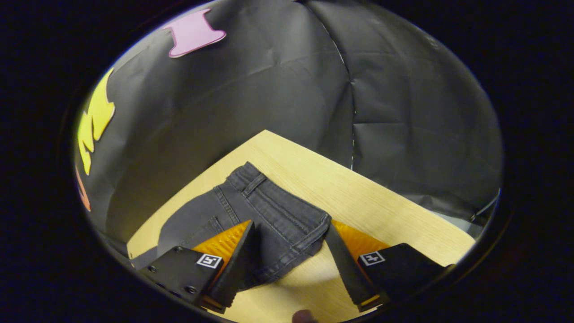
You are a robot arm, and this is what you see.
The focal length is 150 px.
Query: I'd like the distance from the camera to the spot at column 294, row 136.
Result: 0.440 m.
Query: Please report the distance between the lens and the spot at column 180, row 115.
Result: 0.270 m.
Query: Is the spot at column 289, row 86 less than 0.71 m from the camera? Answer yes or no.
Result: Yes.
Query: Given the spot at column 296, row 131 and the spot at column 280, row 64, return the one closer to the camera.
Result: The spot at column 280, row 64.
Query: Where along the depth axis is the spot at column 382, row 105, counting from the camera?
Result: 0.415 m.
Query: The spot at column 373, row 105 — depth?
Result: 0.437 m.
